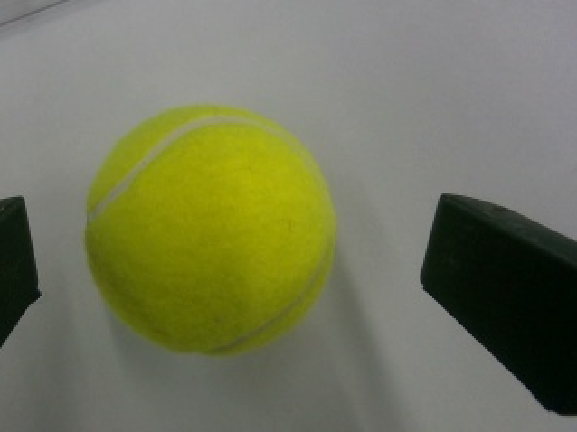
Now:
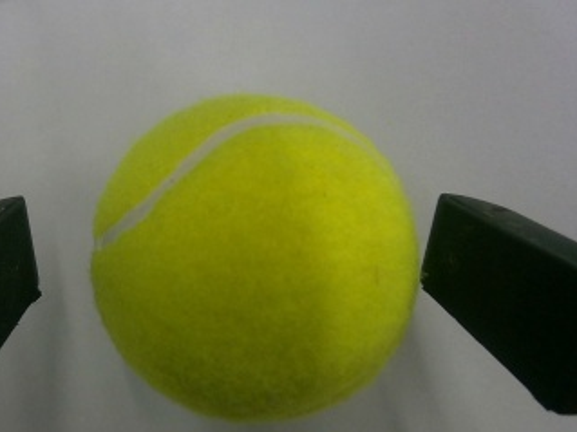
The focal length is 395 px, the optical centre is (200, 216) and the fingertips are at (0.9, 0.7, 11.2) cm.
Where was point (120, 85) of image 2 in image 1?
[108, 104]
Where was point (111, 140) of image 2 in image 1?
[100, 149]
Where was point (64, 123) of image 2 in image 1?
[60, 136]
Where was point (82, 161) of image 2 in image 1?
[75, 168]
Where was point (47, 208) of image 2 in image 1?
[46, 210]
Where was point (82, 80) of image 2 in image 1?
[76, 100]
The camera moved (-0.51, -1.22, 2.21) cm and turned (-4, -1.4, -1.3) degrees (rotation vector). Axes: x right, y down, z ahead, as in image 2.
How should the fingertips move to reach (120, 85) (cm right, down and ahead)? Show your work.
Match in image 1: (108, 104)
Lens distortion: small
With the camera's turn undone = (108, 104) rotated by (4, 1.4, 1.3) degrees = (119, 72)
Shift in y = 72 − 85 = -13 px
Pixels from centre = 72 − 216 = -144 px
Depth = (focal length × move down − pixels from centre × move ahead) / shift = (395 × (-1.22) − (-144) × 2.21) / (-13) = (-481.9 − (-318.24)) / (-13) = -163.66 / (-13) = 12.6 cm
Right of the camera = (x − centre x) × depth / focal length = (120 − 200) × 12.6 / 395 = -2.6 cm
Down from the camera = (y − centre y) × depth / focal length = (85 − 216) × 12.6 / 395 = -4.2 cm
Offset = (right, down, depth) − fingertips = (-2.6, -4.2, 12.6) − (0.9, 0.7, 11.2) = (-3.5, -4.9, 1.4) cm
If I closed now, would that point be between the fingertips? no
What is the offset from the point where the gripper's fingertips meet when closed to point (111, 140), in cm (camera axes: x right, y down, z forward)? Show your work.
Match in image 1: (100, 149)
Lens distortion: small
With the camera's turn undone = (100, 149) rotated by (4, 1.4, 1.3) degrees = (111, 119)
Shift in y = 119 − 140 = -21 px
Pixels from centre = 119 − 216 = -97 px
Depth = (focal length × move down − pixels from centre × move ahead) / shift = (395 × (-1.22) − (-97) × 2.21) / (-21) = (-481.9 − (-214.37)) / (-21) = -267.53 / (-21) = 12.7 cm
Right of the camera = (x − centre x) × depth / focal length = (111 − 200) × 12.7 / 395 = -2.9 cm
Down from the camera = (y − centre y) × depth / focal length = (140 − 216) × 12.7 / 395 = -2.4 cm
Offset = (right, down, depth) − fingertips = (-2.9, -2.4, 12.7) − (0.9, 0.7, 11.2) = (-3.8, -3.1, 1.5) cm
If I closed now, would that point be between the fingertips? no
